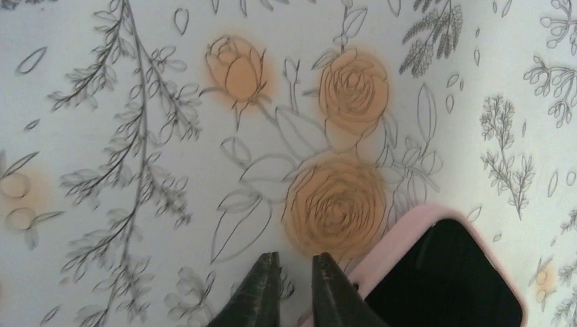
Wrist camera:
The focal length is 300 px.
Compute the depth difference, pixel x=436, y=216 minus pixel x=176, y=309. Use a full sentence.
Along the optical axis, pixel x=436, y=216 is offset behind pixel x=176, y=309 by 2.0 cm.

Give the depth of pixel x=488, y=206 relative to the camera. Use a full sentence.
From the lens, pixel x=488, y=206 is about 12.2 cm away.

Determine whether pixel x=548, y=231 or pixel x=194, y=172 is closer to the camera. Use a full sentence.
From the camera's viewpoint, the closer of pixel x=548, y=231 and pixel x=194, y=172 is pixel x=194, y=172.

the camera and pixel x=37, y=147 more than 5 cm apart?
Yes

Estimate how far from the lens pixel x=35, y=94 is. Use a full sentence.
From the lens, pixel x=35, y=94 is about 7.6 cm away.

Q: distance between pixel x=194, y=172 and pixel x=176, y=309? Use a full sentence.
Taking depth into account, pixel x=194, y=172 and pixel x=176, y=309 are 4.4 cm apart.

